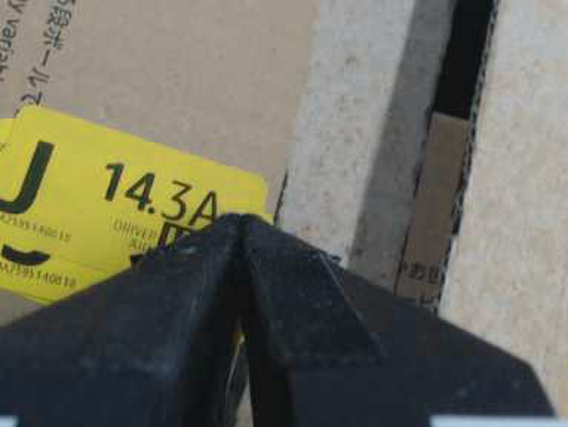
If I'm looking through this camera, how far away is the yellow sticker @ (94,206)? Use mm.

189 millimeters

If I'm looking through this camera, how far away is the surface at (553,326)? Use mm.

196 millimeters

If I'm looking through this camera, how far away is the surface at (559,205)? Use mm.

201 millimeters

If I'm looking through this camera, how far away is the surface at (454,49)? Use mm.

211 millimeters

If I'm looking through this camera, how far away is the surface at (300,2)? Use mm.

206 millimeters

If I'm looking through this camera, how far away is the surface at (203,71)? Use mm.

198 millimeters

